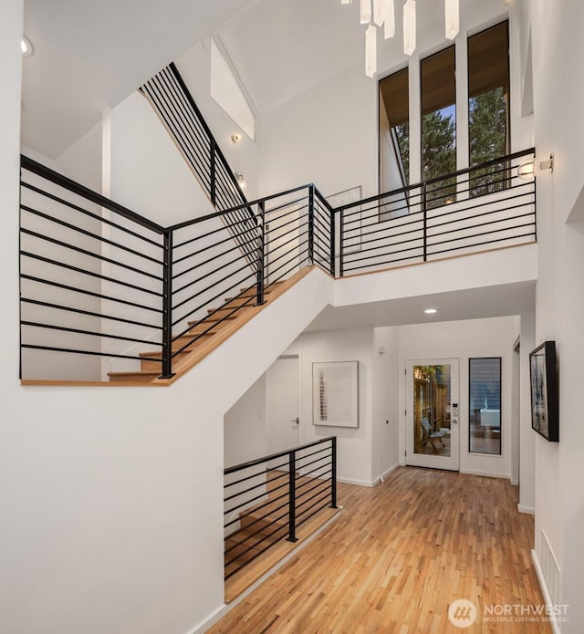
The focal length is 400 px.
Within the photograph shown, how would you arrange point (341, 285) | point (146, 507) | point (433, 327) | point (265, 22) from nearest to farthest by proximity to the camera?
point (146, 507) < point (341, 285) < point (265, 22) < point (433, 327)

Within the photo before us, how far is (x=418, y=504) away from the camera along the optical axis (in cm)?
525

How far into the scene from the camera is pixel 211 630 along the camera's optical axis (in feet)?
8.50

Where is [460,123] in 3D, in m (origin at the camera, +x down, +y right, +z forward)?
(-2.70, 2.35, 5.58)

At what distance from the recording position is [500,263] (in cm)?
361

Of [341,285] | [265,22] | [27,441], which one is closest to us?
[27,441]

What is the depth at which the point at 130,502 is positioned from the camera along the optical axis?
213 cm

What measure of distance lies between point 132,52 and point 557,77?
2.74 metres

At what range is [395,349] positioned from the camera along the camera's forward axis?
7426 millimetres

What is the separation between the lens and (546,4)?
2.85 m

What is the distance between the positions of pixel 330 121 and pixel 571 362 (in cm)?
570

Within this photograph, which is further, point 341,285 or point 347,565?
point 341,285

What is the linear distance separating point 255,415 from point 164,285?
290 centimetres

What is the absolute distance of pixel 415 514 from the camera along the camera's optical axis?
4.87m

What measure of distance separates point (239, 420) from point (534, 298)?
3476 millimetres

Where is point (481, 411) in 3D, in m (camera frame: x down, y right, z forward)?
(1.62, 3.23, 6.81)

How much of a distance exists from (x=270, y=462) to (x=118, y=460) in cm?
474

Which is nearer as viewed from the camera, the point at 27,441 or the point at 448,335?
the point at 27,441

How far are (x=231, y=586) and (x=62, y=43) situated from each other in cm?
392

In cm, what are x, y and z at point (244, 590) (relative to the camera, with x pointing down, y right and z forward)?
(204, -36, 297)

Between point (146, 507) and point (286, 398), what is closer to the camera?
point (146, 507)

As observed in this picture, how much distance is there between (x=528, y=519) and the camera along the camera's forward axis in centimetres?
467

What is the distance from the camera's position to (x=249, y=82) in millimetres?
7098
